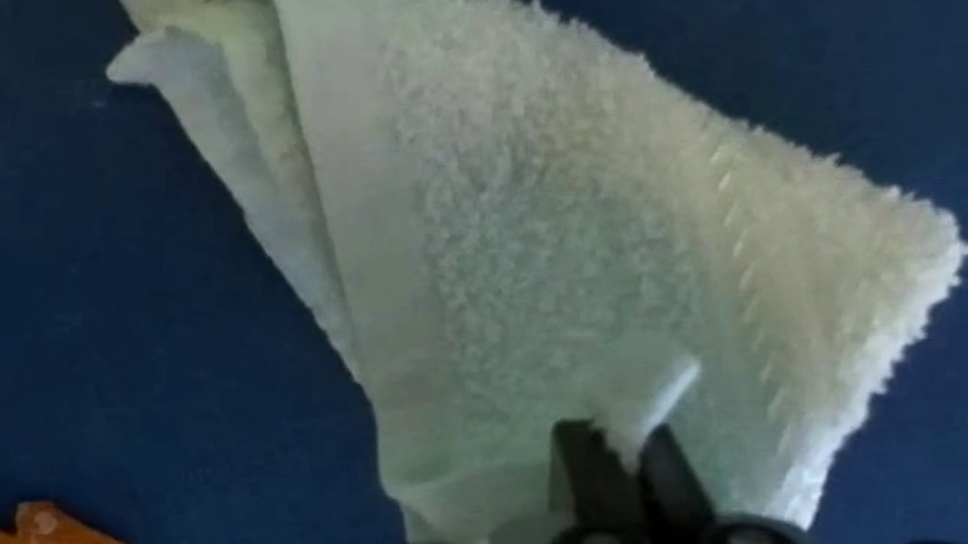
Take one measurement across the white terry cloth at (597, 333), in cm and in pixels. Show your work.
Real size ≈ 13.0 cm
Endpoints: (179, 117), (833, 455)
Apparent size = √((833 - 179)² + (455 - 117)²) = 736 px
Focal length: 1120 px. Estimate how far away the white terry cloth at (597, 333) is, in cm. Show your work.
Depth = focal length · real size / apparent size = 1120 · 13.0 / 736 = 19.8 cm
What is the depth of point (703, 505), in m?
0.14
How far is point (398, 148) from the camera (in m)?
0.19
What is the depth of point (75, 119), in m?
0.23
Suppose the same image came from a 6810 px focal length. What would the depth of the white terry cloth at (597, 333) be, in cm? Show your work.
Depth = focal length · real size / apparent size = 6810 · 13.0 / 736 = 120.3 cm
